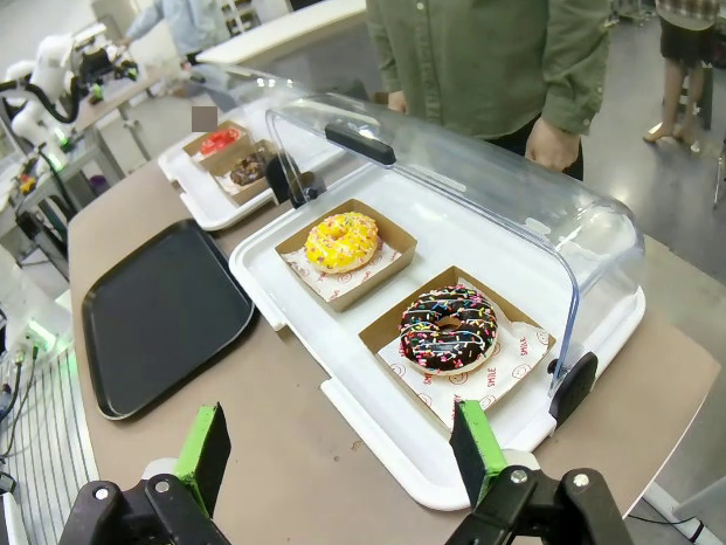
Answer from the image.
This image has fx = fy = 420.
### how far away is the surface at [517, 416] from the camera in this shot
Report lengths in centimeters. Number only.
33.6

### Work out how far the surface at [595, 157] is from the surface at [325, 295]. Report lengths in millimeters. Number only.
1778

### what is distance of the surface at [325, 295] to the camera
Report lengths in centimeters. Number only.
49.6

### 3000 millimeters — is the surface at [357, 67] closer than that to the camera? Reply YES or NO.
YES

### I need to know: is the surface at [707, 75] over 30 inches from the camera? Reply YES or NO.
YES

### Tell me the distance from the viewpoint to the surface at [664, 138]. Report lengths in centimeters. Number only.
168.0

